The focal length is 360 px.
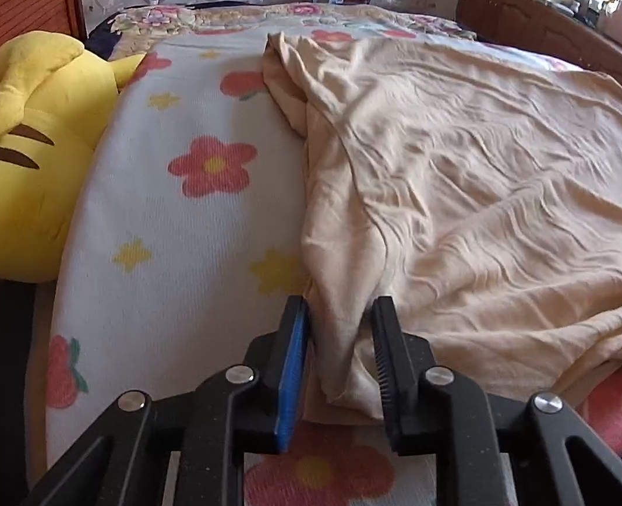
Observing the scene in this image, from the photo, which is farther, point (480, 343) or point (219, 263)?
point (219, 263)

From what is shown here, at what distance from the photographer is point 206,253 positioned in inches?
6.53

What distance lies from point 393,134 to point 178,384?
176 mm

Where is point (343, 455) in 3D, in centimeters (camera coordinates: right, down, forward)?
(1.0, 7.6, 11.9)

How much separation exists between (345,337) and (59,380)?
122 millimetres

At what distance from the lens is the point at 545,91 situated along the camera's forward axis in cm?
29.8

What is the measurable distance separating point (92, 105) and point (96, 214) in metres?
0.356

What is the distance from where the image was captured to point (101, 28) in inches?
33.83

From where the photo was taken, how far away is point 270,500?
0.348 feet

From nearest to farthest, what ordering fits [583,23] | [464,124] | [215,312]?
1. [215,312]
2. [464,124]
3. [583,23]

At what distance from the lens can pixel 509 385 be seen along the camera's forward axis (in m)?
0.120

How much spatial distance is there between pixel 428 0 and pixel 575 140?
6.988 ft

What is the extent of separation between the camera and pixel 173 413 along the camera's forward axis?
7.3 cm

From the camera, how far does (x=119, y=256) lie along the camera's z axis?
6.29 inches

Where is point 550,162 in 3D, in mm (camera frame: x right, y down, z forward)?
(177, -64, 218)

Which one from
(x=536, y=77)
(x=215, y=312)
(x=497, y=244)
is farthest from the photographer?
(x=536, y=77)

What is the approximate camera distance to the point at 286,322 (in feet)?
0.342

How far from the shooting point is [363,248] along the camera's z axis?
0.142m

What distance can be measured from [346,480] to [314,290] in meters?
0.073

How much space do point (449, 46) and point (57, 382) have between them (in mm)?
436

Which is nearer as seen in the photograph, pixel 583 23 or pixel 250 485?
pixel 250 485

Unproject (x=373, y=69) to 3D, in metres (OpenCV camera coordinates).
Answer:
(0.051, -0.155, 0.274)

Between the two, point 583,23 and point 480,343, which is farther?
point 583,23
